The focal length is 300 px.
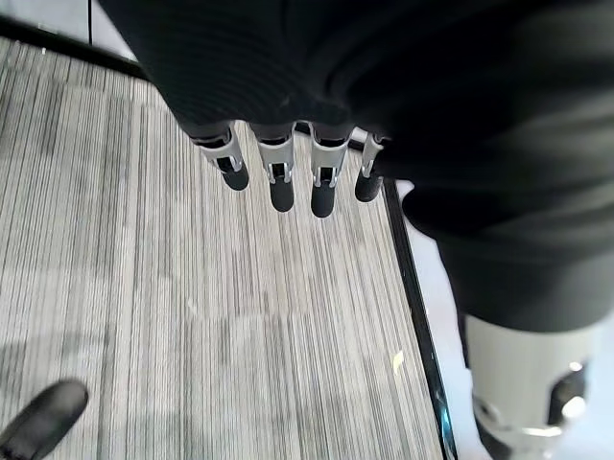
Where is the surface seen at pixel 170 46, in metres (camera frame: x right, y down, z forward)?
(-0.030, -0.042, 0.063)

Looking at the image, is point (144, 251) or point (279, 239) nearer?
point (144, 251)

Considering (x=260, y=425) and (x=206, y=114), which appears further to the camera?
(x=260, y=425)

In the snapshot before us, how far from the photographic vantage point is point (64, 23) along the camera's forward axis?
53.7cm

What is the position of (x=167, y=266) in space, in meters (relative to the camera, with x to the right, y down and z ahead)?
(-0.286, 0.039, 0.587)

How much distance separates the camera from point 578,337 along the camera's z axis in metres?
0.07

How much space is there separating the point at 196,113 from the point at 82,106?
0.70 metres

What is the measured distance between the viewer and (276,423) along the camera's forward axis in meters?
0.60

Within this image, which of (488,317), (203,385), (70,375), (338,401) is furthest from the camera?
(338,401)

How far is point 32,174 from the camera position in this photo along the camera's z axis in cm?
50.9

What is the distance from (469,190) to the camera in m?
0.06

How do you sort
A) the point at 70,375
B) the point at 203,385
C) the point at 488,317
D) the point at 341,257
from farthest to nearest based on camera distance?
the point at 341,257, the point at 203,385, the point at 70,375, the point at 488,317

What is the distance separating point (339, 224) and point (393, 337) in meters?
0.37

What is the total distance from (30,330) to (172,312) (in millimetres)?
195

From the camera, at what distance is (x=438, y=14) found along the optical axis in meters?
0.04

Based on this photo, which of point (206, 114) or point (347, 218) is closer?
point (206, 114)

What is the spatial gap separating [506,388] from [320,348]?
668mm

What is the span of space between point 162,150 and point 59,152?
18.2cm

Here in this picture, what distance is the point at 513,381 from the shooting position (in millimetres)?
84

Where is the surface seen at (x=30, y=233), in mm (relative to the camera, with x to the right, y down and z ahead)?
(-454, -22, 480)

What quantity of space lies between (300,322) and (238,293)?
0.17 meters

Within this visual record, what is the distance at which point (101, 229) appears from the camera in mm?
542

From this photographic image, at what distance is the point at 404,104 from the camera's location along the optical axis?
55 millimetres
